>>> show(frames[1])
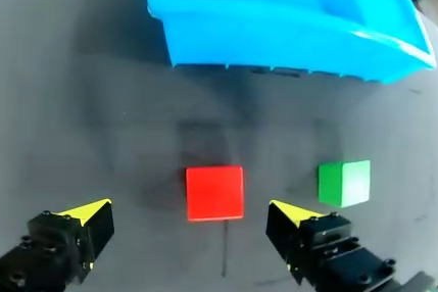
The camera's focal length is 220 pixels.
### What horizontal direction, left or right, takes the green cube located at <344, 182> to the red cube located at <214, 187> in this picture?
Left

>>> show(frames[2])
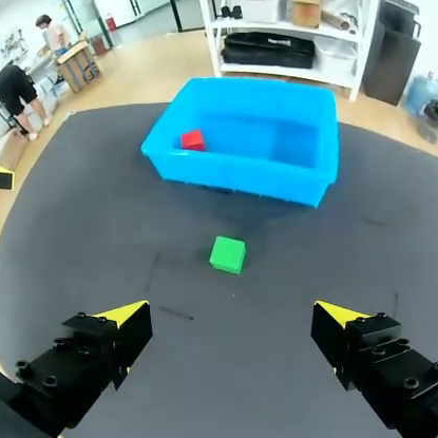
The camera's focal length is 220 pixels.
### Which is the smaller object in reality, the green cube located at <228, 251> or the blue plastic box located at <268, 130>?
The green cube

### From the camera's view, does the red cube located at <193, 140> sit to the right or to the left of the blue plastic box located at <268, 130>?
Left

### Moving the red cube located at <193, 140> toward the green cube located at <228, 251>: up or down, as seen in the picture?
Down

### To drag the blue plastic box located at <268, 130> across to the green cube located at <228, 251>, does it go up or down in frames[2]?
Down

